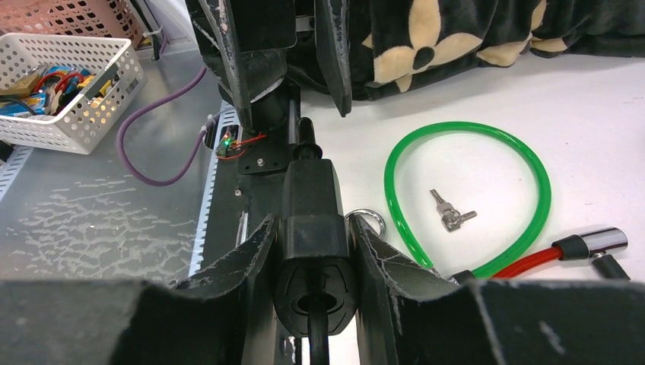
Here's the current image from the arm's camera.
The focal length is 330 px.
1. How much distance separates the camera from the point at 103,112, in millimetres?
539mm
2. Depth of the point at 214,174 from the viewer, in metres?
0.467m
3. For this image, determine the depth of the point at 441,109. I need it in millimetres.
478mm
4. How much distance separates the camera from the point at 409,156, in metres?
0.436m
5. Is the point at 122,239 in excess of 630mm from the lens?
no
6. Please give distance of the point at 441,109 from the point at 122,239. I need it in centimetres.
47.4cm
